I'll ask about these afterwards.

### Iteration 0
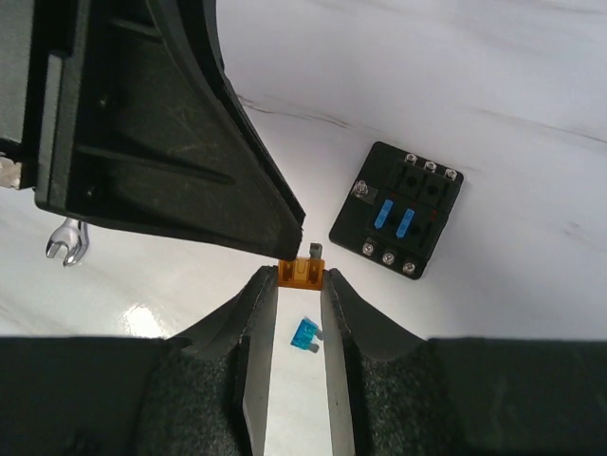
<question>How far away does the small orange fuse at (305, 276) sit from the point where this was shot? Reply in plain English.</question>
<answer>It's about 145 mm away.</answer>
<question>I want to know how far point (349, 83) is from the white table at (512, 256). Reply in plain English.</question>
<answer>It comes to 176 mm.</answer>
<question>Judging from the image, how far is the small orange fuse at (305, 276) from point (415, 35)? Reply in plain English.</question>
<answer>Straight line: 247 mm.</answer>
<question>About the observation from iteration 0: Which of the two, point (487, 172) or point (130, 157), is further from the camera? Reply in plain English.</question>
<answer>Point (487, 172), I'd say.</answer>
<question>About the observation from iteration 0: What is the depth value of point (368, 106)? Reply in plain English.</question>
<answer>I'd estimate 287 mm.</answer>

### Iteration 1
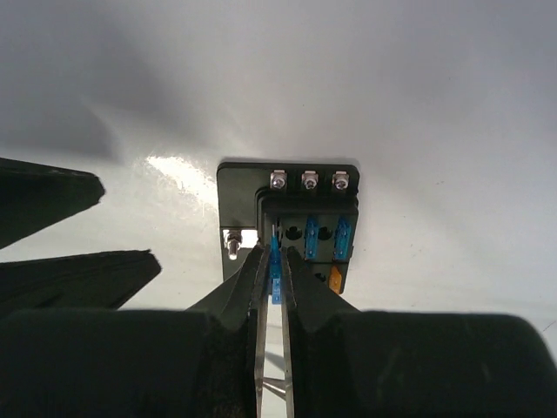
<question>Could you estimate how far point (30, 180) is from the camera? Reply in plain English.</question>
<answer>Roughly 124 mm from the viewpoint.</answer>
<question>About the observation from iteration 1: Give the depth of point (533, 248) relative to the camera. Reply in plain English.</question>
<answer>It's roughly 200 mm from the lens.</answer>
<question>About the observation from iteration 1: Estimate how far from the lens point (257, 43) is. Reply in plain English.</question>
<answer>I'd say 134 mm.</answer>
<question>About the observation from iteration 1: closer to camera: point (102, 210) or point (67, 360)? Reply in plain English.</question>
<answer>Pretty sure it's point (67, 360).</answer>
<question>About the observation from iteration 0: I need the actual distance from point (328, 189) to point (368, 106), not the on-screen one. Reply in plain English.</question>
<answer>Approximately 73 mm.</answer>
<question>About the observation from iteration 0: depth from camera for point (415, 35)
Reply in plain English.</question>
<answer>296 mm.</answer>
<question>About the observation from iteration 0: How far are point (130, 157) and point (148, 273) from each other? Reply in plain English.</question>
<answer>That's roughly 183 mm.</answer>
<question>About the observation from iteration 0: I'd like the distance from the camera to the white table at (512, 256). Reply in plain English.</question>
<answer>I'd estimate 247 mm.</answer>
